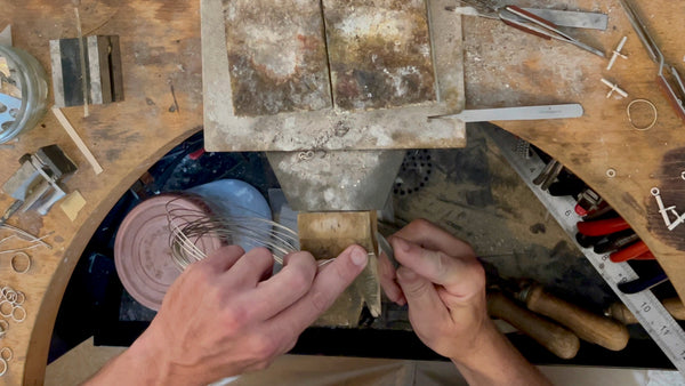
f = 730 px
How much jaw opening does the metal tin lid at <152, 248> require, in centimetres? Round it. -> 10
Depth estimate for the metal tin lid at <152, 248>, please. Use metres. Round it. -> 0.64
